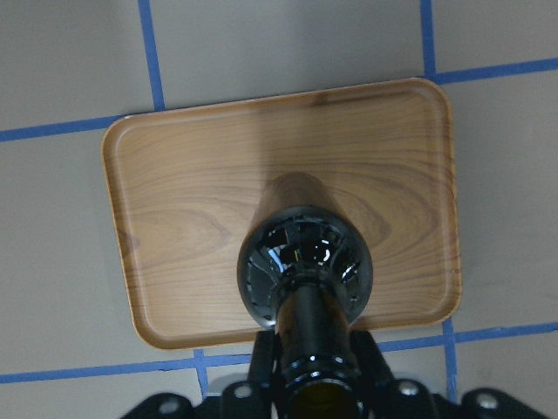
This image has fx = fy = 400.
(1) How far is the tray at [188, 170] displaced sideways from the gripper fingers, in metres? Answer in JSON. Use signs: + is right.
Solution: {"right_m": -0.098}
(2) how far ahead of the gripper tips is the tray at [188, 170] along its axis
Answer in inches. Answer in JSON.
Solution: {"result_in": 8.6}
